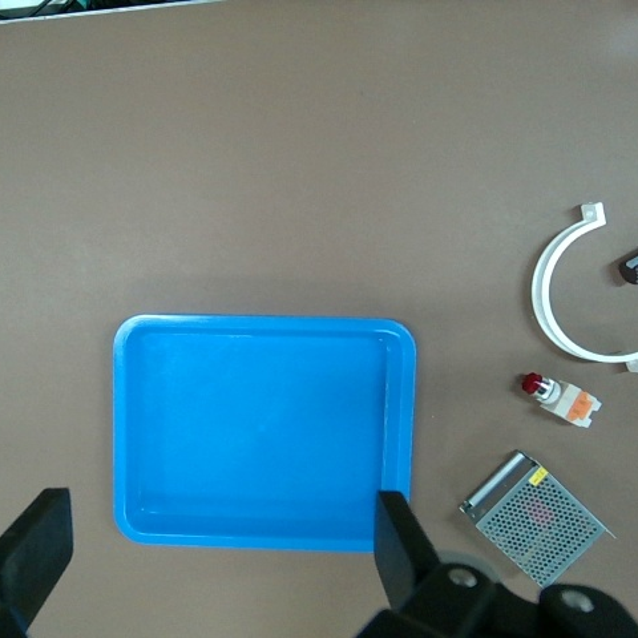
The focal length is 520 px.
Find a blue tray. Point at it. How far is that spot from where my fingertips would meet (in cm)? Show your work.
Where the fingertips would meet: at (223, 519), depth ≈ 16.4 cm
Blue tray: at (265, 428), depth ≈ 60.5 cm
Ahead = object depth − fingertip depth = 60.5 − 16.4 = 44.1 cm
Right of the fingertips ≈ 2.2 cm
Down from the fingertips ≈ 6.0 cm
Straight-line distance = √(ahead² + right² + down²) = √(44.1² + 2.2² + 6.0²) = 44.6 cm
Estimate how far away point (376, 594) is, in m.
0.617
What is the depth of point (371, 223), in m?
0.588
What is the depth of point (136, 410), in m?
0.597
